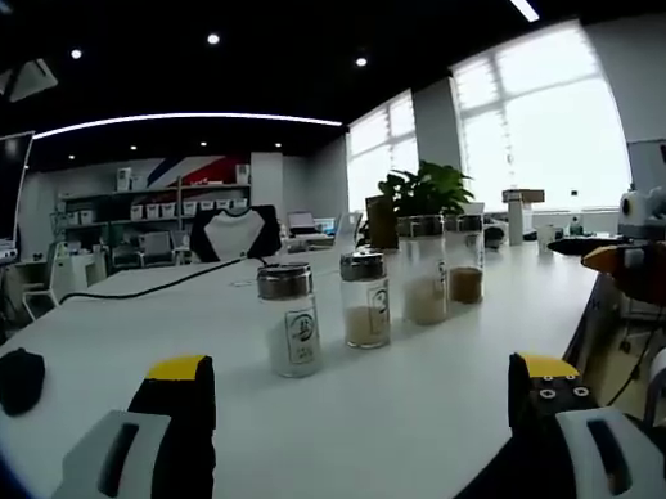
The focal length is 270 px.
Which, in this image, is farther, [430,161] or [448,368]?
[430,161]

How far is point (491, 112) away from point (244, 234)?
2493 millimetres

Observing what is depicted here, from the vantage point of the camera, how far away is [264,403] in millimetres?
161

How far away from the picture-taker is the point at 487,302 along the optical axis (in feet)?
1.06

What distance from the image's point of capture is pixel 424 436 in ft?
0.38

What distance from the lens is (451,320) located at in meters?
0.28

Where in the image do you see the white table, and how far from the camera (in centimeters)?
(368, 422), 13.6 centimeters

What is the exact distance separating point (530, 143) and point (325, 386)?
8.489 feet

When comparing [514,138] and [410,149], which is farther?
[410,149]

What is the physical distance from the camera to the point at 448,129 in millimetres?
2570

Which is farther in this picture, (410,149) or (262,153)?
(262,153)

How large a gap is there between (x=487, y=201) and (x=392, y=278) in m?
2.29

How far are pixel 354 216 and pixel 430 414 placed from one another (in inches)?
108.86

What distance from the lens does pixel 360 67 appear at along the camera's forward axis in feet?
9.64

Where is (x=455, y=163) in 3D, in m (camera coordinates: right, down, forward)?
(1.286, -0.908, 2.551)

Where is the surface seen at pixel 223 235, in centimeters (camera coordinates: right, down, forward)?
(-54.3, -6.2, 125.6)

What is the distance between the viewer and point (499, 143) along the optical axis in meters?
2.08

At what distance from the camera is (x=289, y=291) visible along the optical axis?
193 mm
